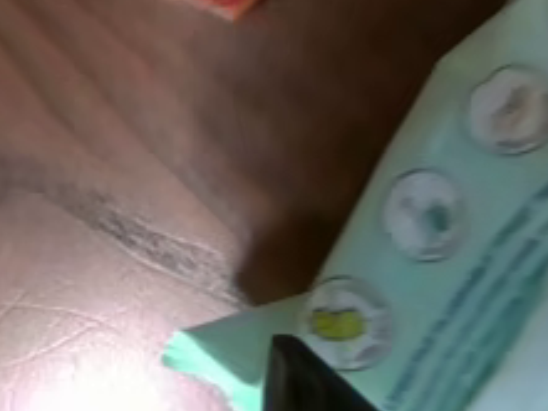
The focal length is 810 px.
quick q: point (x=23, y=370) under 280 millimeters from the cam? Yes
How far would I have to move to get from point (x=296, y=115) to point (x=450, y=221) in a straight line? Approx. 38 millimeters
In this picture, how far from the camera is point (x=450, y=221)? Approx. 122 millimeters
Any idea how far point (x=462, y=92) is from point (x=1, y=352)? Approx. 102 millimeters
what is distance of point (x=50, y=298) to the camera Approx. 159 millimeters
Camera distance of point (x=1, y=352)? Approx. 162 millimeters
